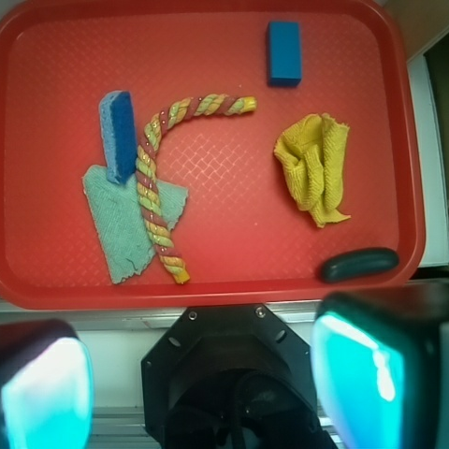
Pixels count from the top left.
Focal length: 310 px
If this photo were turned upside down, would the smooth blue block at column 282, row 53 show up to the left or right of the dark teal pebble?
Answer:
right
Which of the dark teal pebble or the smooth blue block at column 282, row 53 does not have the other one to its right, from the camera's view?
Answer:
the dark teal pebble
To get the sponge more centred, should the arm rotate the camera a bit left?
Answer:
yes
